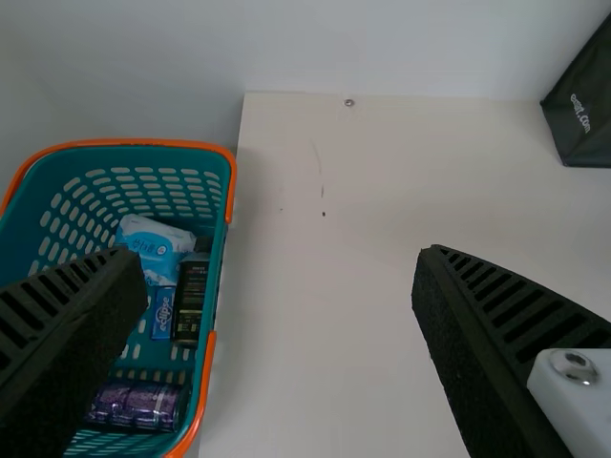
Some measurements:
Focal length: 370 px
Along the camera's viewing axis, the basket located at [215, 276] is 40.0 centimetres out.
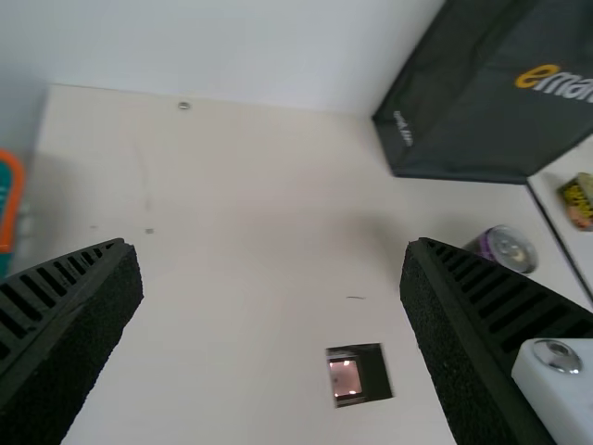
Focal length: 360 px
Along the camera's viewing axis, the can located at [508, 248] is 33.5 centimetres out.
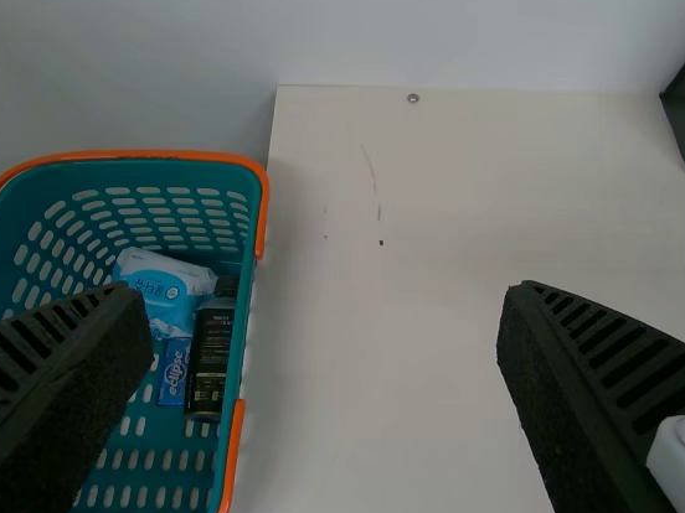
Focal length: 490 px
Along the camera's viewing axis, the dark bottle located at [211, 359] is 52.5 centimetres out.
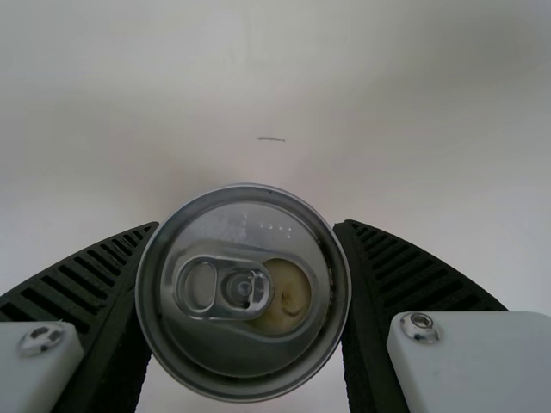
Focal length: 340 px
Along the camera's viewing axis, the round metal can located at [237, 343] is 8.8 centimetres out.
